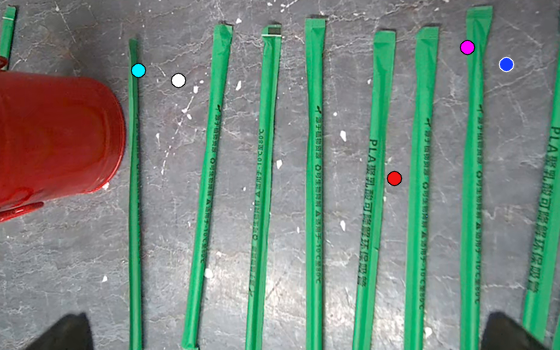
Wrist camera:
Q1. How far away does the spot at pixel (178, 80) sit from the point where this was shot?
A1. 31.1 centimeters

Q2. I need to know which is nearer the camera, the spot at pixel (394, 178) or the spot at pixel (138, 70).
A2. The spot at pixel (394, 178)

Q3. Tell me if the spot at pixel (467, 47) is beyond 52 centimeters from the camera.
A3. No

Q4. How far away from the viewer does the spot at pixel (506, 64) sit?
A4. 23.3 centimeters

